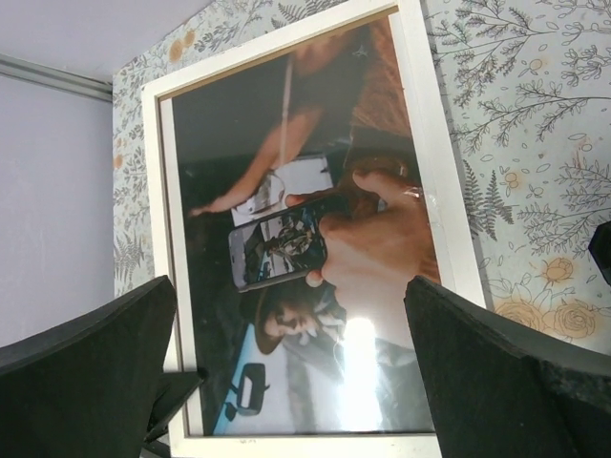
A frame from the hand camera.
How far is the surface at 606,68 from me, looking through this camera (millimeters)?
315 millimetres.

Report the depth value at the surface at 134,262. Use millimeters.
759 millimetres.

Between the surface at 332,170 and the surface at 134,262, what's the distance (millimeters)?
505 millimetres.

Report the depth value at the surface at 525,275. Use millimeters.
344 millimetres.

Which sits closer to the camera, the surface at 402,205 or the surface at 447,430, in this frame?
The surface at 447,430.

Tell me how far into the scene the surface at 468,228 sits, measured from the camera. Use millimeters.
357 millimetres.

